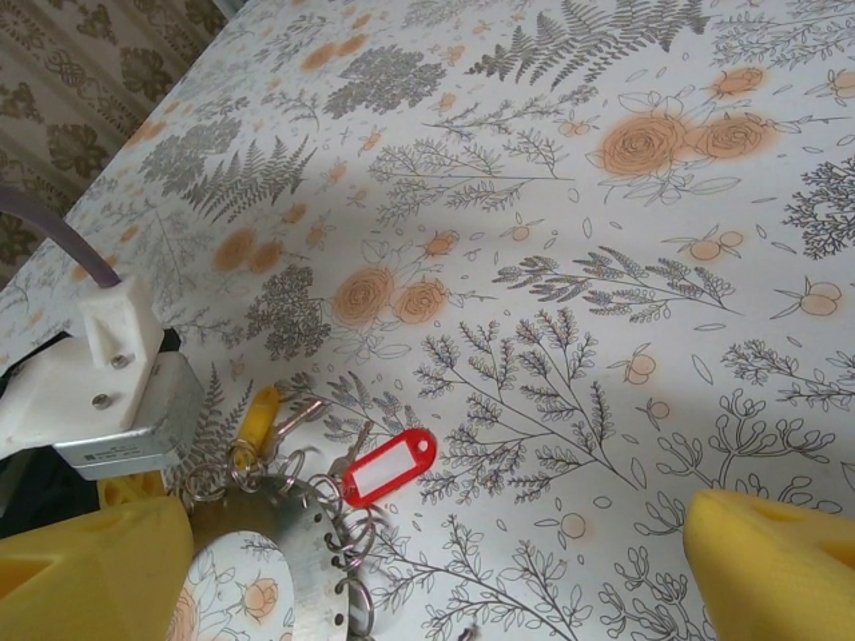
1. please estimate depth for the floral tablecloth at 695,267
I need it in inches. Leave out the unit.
8.8
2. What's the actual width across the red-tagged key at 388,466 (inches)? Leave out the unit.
0.9
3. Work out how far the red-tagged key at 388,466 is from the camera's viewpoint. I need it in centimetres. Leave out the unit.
24.0
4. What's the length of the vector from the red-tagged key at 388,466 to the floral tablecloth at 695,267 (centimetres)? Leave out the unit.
16.2
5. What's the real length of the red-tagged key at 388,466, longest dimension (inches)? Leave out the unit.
2.0
